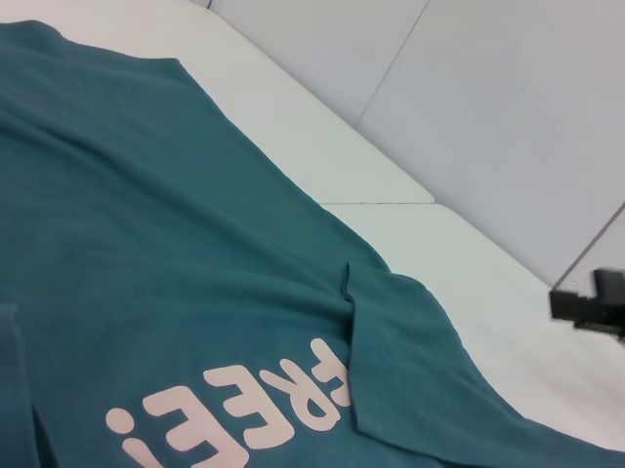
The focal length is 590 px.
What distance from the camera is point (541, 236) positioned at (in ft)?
2.561

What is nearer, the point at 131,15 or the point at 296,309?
the point at 296,309

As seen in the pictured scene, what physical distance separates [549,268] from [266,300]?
50.9cm

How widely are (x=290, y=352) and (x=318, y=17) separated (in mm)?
731

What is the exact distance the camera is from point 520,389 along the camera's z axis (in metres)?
0.497

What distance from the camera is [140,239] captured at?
388 mm

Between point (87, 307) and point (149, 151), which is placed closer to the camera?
point (87, 307)

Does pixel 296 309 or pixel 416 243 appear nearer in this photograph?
pixel 296 309

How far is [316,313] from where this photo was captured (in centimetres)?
42.1

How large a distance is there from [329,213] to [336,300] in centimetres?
15.9

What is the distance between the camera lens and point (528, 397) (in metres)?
0.491

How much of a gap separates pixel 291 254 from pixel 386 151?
48.8cm

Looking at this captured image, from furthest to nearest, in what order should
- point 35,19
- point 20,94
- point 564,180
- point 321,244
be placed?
point 564,180
point 35,19
point 321,244
point 20,94

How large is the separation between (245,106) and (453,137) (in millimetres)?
301

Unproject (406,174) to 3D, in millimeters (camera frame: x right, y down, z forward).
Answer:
(151, -96, 892)

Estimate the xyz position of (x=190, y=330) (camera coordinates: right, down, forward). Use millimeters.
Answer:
(-66, 53, 342)

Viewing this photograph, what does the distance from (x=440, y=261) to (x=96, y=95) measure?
384 mm

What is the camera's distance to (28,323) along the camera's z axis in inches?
11.28

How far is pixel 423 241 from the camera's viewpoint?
67.6cm

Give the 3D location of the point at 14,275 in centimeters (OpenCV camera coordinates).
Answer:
(-15.0, 1.9, 30.8)

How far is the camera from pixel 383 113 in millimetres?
910

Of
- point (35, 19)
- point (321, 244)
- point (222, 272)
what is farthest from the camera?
point (35, 19)

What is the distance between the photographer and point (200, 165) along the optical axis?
527 mm
